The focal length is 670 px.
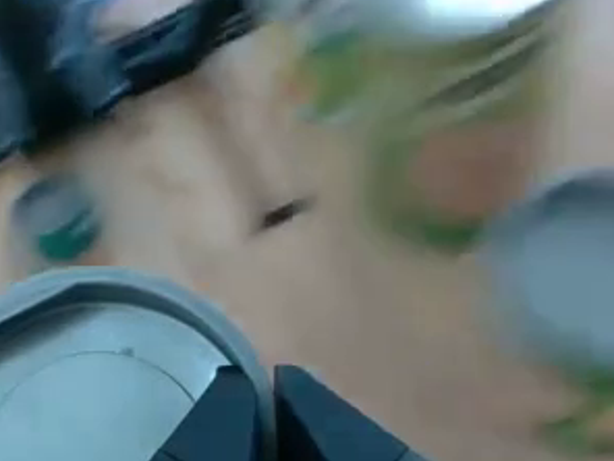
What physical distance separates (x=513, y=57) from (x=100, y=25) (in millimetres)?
557

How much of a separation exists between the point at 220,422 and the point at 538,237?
0.486 feet

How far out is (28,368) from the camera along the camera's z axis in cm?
11.5

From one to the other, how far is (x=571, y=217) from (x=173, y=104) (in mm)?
448

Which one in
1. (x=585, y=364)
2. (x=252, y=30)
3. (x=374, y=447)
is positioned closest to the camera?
(x=374, y=447)

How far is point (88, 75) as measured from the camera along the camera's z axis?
58.2 centimetres

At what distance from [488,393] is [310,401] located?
32.4 cm

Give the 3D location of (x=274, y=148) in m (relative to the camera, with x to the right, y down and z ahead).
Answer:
(-0.028, -0.064, 0.540)

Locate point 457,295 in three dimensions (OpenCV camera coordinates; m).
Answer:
(0.091, 0.041, 0.434)

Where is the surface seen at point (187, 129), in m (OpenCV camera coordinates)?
(-0.103, -0.085, 0.571)

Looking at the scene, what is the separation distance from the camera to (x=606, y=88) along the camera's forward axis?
531mm

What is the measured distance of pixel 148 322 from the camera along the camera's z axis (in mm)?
118

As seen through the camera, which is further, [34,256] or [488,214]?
[34,256]

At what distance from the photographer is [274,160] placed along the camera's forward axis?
53.1 cm

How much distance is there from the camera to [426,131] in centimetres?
22.9

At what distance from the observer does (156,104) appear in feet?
1.96

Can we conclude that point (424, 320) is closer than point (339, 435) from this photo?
No

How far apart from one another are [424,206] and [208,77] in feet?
1.31

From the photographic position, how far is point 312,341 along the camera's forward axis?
0.42 meters

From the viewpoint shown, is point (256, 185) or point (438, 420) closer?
point (438, 420)

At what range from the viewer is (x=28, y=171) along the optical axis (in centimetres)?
56.8

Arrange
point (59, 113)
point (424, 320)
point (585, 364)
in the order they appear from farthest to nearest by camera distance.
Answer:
1. point (59, 113)
2. point (424, 320)
3. point (585, 364)
